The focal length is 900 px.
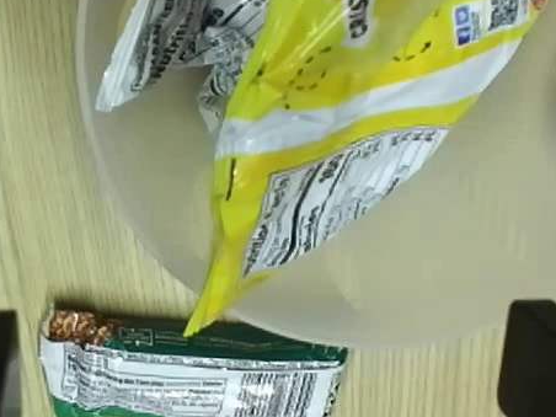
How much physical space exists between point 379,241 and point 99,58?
5.62 inches

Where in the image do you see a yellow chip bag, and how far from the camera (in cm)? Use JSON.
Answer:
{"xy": [380, 78], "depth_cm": 23.2}

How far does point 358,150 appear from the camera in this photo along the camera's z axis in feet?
0.825

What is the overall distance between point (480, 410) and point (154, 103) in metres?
0.237

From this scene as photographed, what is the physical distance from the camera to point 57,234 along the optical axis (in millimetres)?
353

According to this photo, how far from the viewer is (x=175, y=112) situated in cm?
30.6

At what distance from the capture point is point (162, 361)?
36.1 cm

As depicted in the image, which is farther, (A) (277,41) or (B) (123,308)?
(B) (123,308)

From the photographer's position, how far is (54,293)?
1.191ft

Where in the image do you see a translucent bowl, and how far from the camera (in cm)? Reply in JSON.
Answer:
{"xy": [528, 226], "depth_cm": 34.3}

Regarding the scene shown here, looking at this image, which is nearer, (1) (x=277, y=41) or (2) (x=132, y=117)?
(1) (x=277, y=41)

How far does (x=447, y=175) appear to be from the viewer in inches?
14.41

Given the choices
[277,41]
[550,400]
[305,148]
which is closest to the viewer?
[550,400]

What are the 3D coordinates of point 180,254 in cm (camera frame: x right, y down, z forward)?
(-3.0, 1.4, 27.8)

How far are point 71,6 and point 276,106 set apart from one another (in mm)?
133

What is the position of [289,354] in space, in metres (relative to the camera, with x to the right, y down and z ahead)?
(0.004, 0.061, 0.379)

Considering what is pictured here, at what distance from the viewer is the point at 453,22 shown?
0.790 feet

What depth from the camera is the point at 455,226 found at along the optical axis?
34.9 cm

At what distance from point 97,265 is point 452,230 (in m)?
0.137
